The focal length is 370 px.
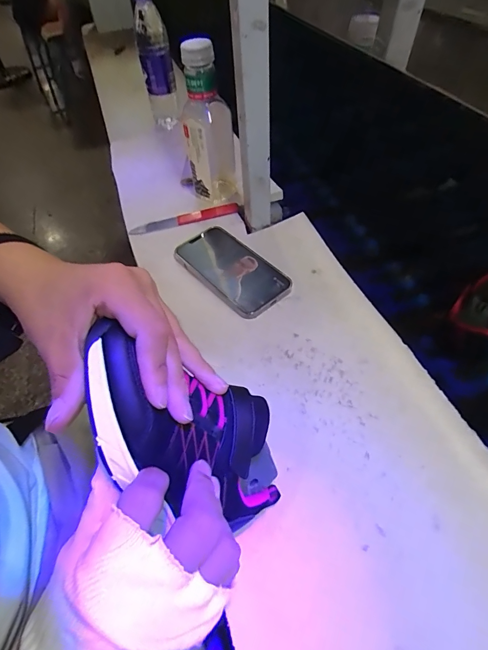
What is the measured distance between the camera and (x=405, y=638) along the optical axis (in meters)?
0.258

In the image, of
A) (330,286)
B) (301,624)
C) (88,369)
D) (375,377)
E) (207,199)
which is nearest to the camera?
(88,369)

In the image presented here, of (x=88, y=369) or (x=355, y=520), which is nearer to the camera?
(x=88, y=369)

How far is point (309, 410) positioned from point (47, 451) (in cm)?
30.7

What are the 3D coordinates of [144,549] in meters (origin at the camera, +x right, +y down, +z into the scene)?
(-0.051, 0.115, 0.190)

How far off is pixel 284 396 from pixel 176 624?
216 mm

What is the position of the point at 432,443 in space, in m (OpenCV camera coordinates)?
(0.175, 0.109, 0.342)

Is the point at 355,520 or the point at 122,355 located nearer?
the point at 122,355

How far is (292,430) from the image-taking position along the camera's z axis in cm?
35.5

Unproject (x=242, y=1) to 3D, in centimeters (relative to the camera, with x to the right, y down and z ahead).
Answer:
(-0.2, -30.1, 34.4)

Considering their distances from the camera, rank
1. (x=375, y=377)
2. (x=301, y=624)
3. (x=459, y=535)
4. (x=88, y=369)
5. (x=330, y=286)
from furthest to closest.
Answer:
(x=330, y=286) → (x=375, y=377) → (x=459, y=535) → (x=301, y=624) → (x=88, y=369)

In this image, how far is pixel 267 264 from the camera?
1.602 ft

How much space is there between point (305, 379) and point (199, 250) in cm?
23.5

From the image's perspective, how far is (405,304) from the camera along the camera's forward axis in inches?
21.12

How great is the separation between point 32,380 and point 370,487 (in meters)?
1.324

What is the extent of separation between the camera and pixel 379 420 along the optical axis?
357 mm

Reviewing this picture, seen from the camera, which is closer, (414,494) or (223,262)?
(414,494)

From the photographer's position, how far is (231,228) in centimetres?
54.6

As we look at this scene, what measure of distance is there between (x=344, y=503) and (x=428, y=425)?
0.112m

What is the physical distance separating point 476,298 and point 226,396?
351 mm

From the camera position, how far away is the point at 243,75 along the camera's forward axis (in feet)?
1.292

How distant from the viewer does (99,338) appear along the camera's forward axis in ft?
0.746

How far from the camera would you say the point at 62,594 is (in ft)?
0.627
